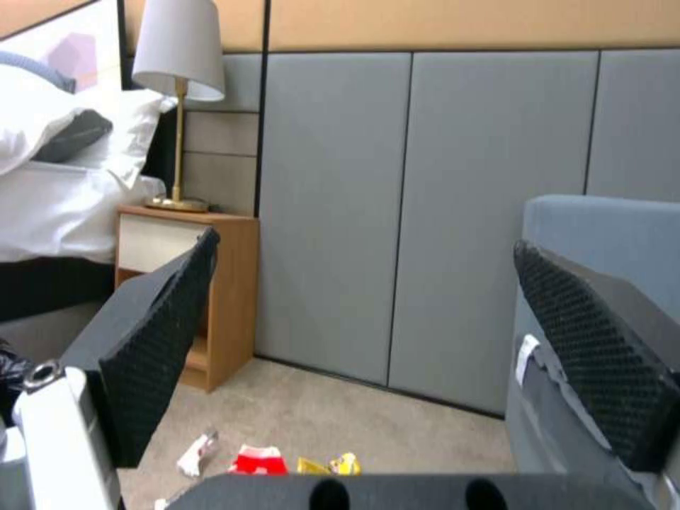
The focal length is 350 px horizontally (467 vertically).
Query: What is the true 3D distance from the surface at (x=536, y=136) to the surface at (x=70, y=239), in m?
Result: 1.453
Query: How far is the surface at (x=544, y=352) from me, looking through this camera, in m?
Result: 0.700
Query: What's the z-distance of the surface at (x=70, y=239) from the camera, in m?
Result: 1.037
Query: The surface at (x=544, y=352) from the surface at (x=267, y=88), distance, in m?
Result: 1.120
